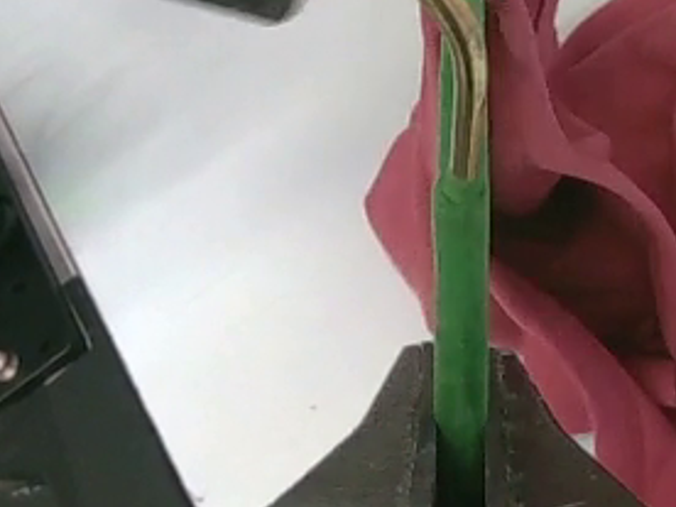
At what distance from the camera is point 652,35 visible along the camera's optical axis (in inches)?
14.26

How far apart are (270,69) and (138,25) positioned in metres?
0.102

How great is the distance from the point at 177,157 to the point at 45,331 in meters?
0.108

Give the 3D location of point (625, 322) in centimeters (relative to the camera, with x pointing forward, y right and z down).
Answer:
(34.1, 10.5, 2.5)

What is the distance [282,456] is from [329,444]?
0.83 inches

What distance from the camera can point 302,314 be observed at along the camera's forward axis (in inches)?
17.23

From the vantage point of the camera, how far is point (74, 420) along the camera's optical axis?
0.456m

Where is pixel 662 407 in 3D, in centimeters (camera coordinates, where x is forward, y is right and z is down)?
(33.1, 11.6, 5.5)

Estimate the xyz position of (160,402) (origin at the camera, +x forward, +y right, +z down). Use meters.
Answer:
(0.447, -0.079, 0.068)

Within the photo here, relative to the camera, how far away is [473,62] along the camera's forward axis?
12.2cm

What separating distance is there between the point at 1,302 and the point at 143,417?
0.108 meters

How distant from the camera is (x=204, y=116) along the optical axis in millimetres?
516

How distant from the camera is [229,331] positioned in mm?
449

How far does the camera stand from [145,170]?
0.514m

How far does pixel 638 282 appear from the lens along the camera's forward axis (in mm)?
334

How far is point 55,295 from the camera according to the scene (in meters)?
0.489

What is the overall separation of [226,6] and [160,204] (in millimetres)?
360

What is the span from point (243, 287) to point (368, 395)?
87 mm
